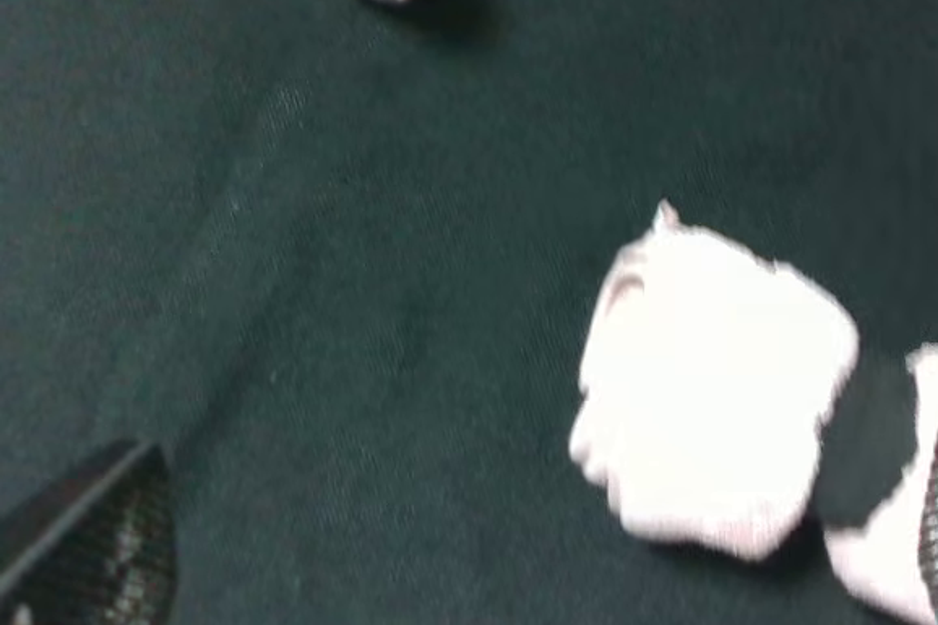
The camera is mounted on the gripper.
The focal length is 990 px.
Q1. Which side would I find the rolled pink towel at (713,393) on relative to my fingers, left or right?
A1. right

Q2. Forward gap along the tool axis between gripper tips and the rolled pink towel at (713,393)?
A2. ~6.2 inches

